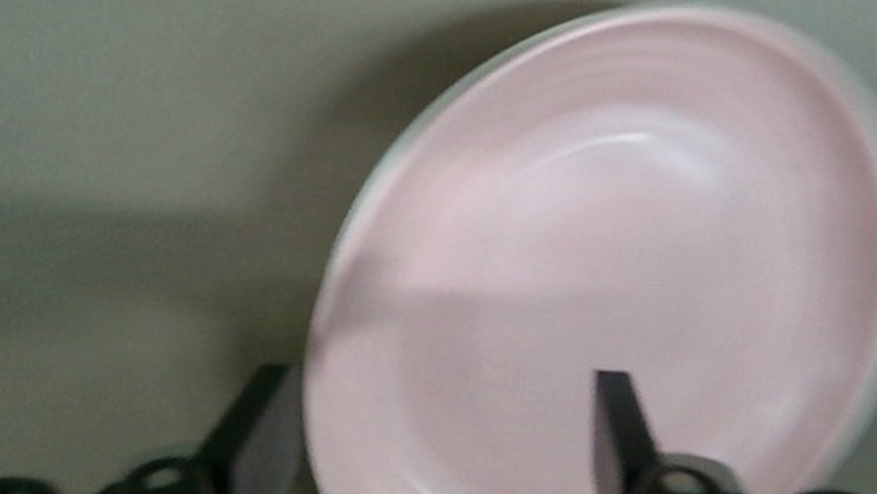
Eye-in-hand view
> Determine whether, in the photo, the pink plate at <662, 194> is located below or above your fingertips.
The pink plate at <662, 194> appears above the fingertips in the photo.
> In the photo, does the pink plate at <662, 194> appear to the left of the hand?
No
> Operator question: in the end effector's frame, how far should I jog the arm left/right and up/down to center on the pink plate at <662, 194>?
Move the gripper 6.0 cm right and 4.0 cm up.
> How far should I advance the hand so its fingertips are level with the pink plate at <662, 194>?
6.7 cm along the approach axis.
